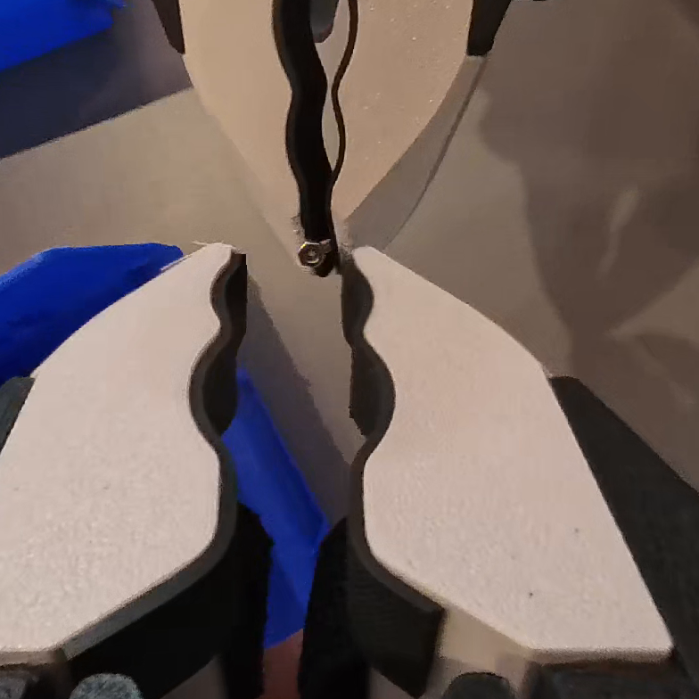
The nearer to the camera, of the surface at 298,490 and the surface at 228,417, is the surface at 228,417.
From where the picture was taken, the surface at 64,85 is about 33 centimeters away.
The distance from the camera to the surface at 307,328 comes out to 33 centimeters.
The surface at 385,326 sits 10 centimeters from the camera.
